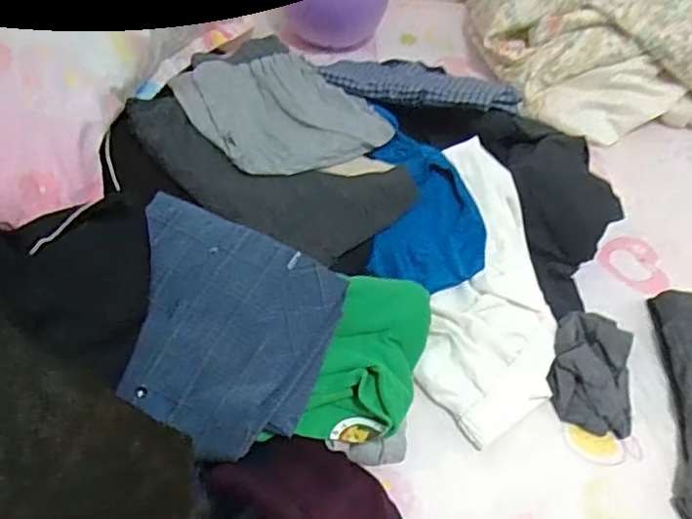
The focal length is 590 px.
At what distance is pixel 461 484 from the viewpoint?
2.125ft

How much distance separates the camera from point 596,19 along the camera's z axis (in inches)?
40.61

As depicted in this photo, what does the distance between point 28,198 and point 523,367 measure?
58.6 centimetres

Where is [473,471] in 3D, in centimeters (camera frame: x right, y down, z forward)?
(14.2, 23.6, 65.7)

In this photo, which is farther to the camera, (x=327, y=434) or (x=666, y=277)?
(x=666, y=277)

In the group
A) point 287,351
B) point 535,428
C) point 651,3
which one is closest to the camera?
point 287,351

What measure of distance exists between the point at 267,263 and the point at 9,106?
308 millimetres

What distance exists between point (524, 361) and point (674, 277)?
0.320 m

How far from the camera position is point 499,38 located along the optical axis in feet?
3.570

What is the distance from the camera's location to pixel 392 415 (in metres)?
0.613

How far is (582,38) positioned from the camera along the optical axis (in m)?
1.031

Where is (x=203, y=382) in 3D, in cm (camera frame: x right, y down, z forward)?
(-14.1, 12.2, 58.2)

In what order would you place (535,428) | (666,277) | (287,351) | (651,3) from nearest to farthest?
(287,351), (535,428), (666,277), (651,3)

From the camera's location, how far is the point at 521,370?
0.720 metres

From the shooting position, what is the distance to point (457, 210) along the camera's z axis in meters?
0.771

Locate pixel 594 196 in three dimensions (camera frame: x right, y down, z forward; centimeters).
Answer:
(34.8, -8.8, 82.5)

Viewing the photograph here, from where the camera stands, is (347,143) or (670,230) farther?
(670,230)

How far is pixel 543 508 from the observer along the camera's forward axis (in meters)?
0.643

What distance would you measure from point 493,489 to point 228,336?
13.20 inches

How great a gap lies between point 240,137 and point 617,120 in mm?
720

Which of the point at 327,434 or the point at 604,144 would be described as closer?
the point at 327,434

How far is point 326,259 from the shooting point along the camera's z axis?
706mm

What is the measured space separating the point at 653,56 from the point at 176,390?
968 millimetres
